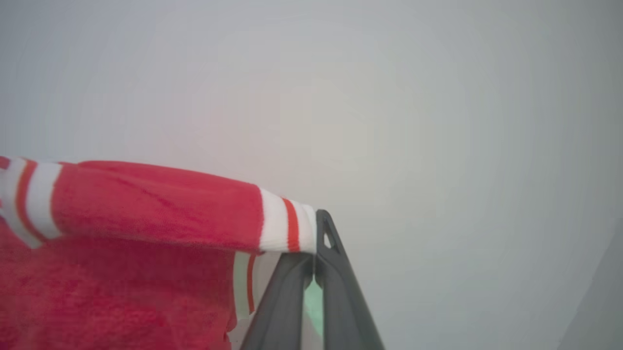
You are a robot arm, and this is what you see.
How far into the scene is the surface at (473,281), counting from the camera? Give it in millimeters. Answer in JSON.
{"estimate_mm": 271}

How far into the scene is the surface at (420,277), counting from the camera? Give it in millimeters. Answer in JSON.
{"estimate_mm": 274}

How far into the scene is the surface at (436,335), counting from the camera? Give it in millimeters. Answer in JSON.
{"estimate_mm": 288}

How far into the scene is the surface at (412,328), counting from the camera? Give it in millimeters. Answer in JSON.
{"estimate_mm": 287}

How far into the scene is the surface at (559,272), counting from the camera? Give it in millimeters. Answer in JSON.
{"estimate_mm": 270}

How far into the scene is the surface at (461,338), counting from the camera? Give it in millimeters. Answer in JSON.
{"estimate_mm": 287}

